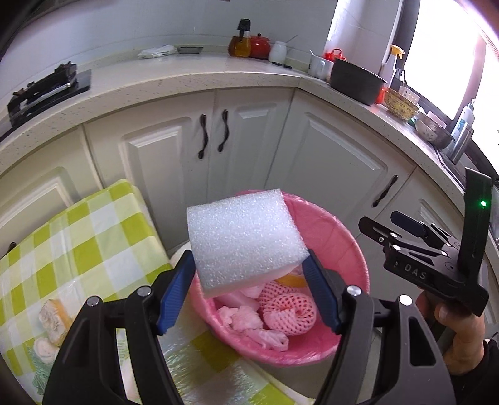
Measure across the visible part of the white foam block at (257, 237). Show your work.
Real size: about 6.1 cm
Opposite edges: (193, 254), (296, 227)
Size in pixels = sqrt((296 - 193)^2 + (254 - 227)^2) = 106 px
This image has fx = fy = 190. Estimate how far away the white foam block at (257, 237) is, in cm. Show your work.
Depth = focal length * real size / size in pixels = 190 * 6.1 / 106 = 10.9 cm
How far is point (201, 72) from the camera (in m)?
0.295
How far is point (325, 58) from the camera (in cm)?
57.3
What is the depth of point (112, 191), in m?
0.322
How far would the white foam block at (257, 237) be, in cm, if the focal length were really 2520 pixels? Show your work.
Depth = focal length * real size / size in pixels = 2520 * 6.1 / 106 = 145.0 cm
